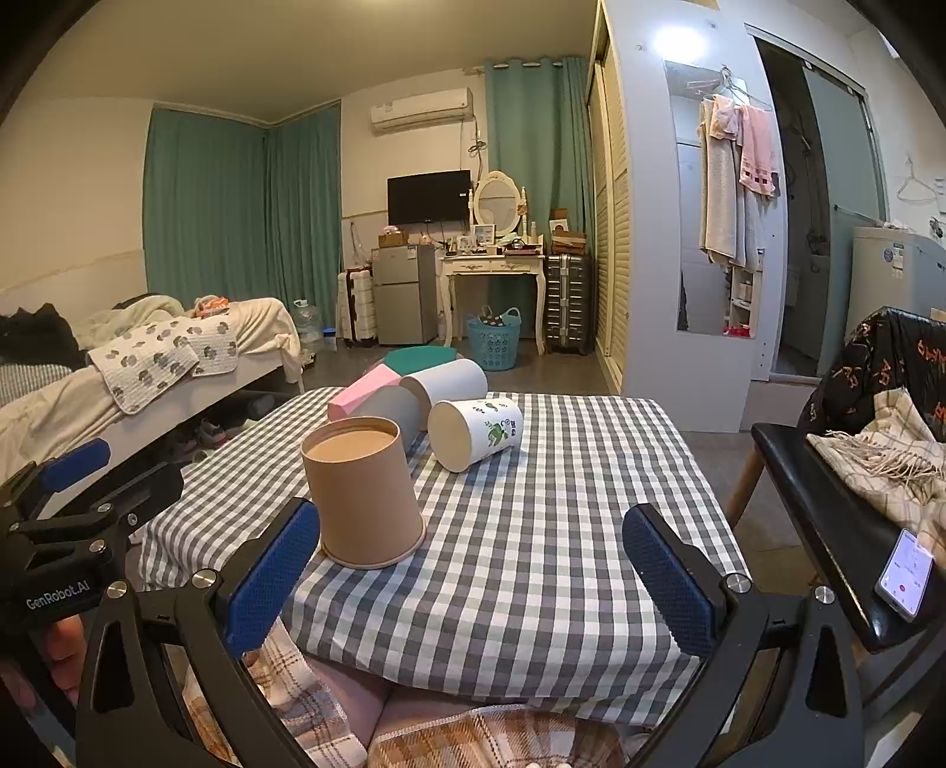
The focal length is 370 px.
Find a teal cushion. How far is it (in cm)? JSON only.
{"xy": [405, 361], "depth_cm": 87.0}
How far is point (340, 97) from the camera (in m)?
2.482
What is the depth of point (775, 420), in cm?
129.0
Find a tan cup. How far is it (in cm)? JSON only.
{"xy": [372, 523], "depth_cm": 22.6}
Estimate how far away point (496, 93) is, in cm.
220.9
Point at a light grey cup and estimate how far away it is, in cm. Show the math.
Pixel: (395, 403)
Edge pixels: (369, 396), (418, 429)
Size in the image = sqrt((418 - 369)^2 + (429 - 396)^2) = 59 px
Physical size ≈ 6.2 cm
Depth = focal length * physical size / size in the image = 370 * 6.2 / 59 = 38.9 cm
